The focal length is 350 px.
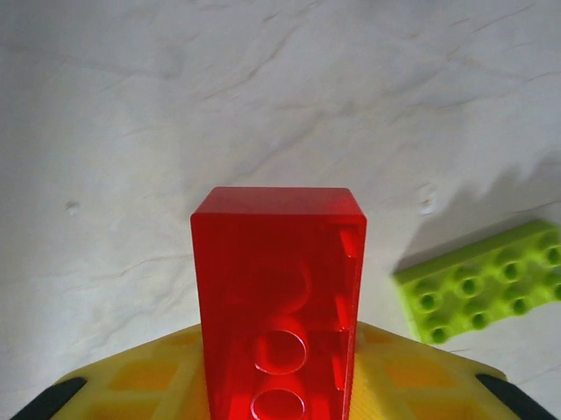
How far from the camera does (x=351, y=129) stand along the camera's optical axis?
0.125 metres

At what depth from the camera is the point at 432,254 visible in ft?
0.455

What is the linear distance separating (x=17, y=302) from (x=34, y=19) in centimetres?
10.8

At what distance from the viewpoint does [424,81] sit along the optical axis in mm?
121

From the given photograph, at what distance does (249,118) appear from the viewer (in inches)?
4.85

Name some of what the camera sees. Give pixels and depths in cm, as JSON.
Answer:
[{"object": "bare worktop", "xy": [219, 105], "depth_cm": 12.2}, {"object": "green brick", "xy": [480, 293], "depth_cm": 13.2}, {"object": "red brick", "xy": [279, 289], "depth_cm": 6.7}]

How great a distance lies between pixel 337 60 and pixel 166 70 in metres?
0.059

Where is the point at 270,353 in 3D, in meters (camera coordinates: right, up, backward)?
(-0.001, -0.030, -0.071)

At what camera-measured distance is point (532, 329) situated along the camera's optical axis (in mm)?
149

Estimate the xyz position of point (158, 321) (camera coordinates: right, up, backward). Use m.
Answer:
(-0.049, -0.047, -0.144)

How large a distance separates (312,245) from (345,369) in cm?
3.0

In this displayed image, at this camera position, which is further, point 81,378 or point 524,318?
point 524,318

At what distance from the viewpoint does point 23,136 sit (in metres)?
0.123

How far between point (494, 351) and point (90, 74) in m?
0.199

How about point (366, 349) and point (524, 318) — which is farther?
point (524, 318)

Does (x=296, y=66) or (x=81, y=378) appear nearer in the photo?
(x=81, y=378)

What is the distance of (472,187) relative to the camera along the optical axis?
132 millimetres

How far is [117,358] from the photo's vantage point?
70mm
